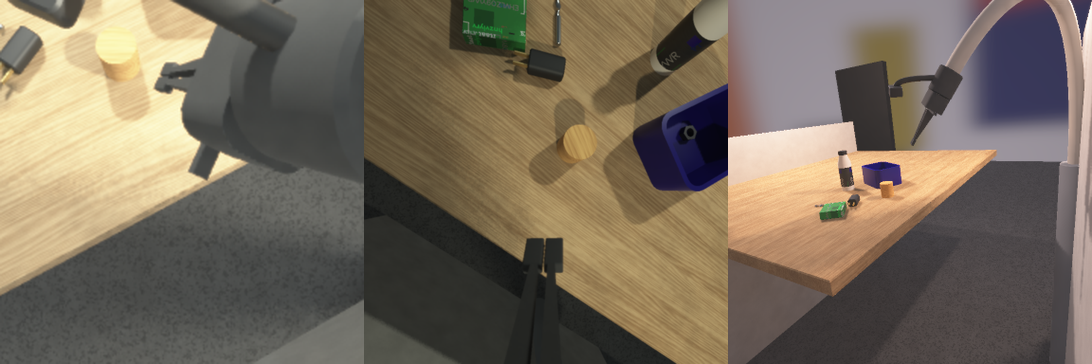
Question: Range to the box at (495,24)? Answer in a sentence.
Answer: I'd say 10.5 inches.

Question: Give me the depth of the bin at (713,144). Tell me briefly.
Answer: 12.5 inches or so.

Question: Can you estimate how far the bottle at (697,33) is from the box at (495,24)? Tell me briefly.
Answer: Roughly 8.9 inches in a straight line.

Question: Which of the bottle at (697,33) and the nut at (690,131) is at the front, depth-wise? Tell me briefly.
Answer: Should be the bottle.

Question: Camera-to-plug at (543,65) range? Tell me briefly.
Answer: About 10.6 inches.

Question: How far does the cylinder at (577,144) lie from the point of view of this shot? Tell me briefly.
Answer: Estimated at 9.9 inches.

Question: How far does the point at (642,47) lie from the point of view of this shot? Tell me briefly.
Answer: 12.2 inches.

